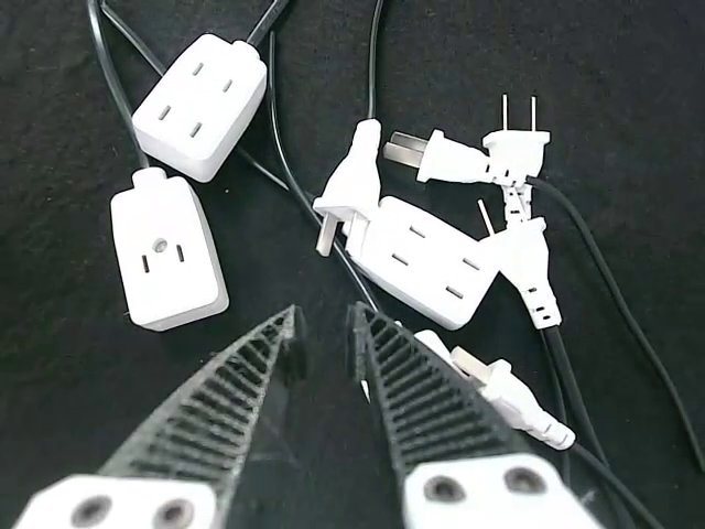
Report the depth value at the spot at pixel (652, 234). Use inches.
About 8.0 inches from the camera.

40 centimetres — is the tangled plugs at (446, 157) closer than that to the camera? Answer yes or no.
Yes

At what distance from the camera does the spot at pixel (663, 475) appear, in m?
About 0.185 metres from the camera.

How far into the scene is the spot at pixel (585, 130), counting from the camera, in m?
It's roughly 0.209 metres from the lens.

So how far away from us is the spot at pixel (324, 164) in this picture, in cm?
19.9 centimetres from the camera.

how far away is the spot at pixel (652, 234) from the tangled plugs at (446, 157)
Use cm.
About 9.2 centimetres, straight-line.

